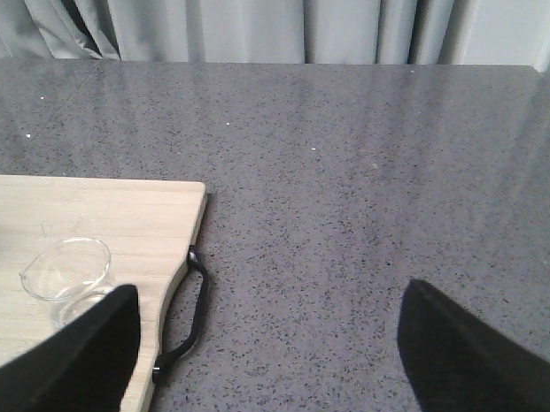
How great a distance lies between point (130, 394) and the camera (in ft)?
0.859

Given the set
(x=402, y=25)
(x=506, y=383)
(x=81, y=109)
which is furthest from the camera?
(x=402, y=25)

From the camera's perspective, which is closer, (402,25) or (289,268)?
(289,268)

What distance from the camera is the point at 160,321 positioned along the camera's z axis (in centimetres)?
30.6

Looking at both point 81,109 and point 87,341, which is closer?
point 87,341

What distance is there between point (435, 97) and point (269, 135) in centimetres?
24.5

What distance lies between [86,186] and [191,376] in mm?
221

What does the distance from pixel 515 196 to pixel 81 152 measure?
18.25 inches

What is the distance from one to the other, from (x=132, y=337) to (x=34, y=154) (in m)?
0.458

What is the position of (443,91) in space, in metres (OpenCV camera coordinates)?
(0.235, -0.161, 0.606)

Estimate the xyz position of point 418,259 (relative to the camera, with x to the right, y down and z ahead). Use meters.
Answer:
(0.121, 0.045, 0.369)

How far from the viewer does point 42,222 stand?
1.243 ft

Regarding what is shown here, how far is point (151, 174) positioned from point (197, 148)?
66 millimetres

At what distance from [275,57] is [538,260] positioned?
0.474 metres

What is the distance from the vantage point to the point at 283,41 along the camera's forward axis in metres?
0.662

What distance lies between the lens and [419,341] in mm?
104

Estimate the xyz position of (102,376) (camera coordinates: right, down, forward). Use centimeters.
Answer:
(-3.5, 3.5, 9.1)

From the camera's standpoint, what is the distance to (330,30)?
0.659m

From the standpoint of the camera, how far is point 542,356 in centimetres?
30.1

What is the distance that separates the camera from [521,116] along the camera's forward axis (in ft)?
1.808

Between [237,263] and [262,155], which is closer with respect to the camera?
[237,263]

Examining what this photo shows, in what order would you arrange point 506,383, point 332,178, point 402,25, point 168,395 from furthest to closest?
1. point 402,25
2. point 332,178
3. point 168,395
4. point 506,383

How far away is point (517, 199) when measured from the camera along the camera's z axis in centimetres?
42.8
